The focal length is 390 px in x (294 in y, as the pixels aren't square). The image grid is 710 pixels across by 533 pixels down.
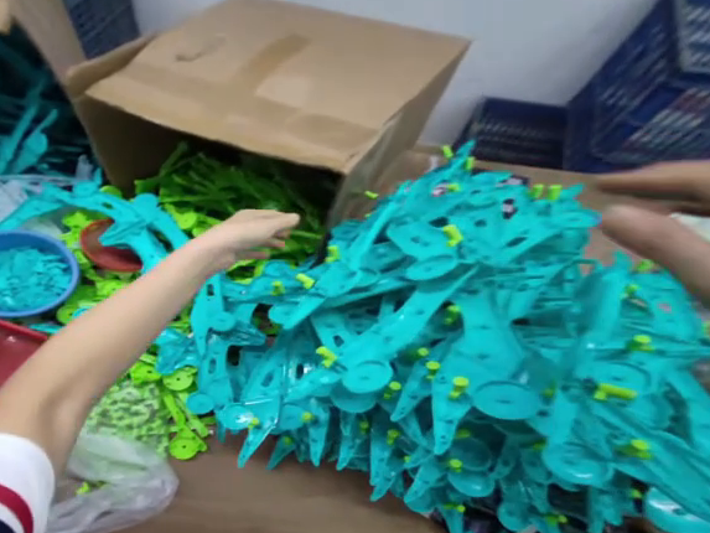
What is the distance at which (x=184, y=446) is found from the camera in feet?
1.641

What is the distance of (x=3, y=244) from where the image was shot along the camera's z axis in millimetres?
542

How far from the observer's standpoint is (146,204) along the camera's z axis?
0.646 metres

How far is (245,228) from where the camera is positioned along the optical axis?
37.6 cm

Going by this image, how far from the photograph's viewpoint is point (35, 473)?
0.489 ft

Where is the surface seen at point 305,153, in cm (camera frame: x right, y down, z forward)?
(-6.4, -17.4, 51.4)

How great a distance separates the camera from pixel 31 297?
535 mm

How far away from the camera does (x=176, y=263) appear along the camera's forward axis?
316 mm

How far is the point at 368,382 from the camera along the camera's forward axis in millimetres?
337

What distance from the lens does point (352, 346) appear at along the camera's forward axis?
0.385m

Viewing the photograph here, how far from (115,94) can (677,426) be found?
2.730ft

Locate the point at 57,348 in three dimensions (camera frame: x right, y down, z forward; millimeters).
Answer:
(-204, 70, 221)

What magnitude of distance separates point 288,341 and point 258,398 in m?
0.110

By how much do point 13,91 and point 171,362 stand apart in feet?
2.798

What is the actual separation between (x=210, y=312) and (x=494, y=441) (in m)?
0.424

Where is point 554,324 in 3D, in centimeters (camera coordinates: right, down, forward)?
(21.0, 9.0, 51.1)

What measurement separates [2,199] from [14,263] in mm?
222
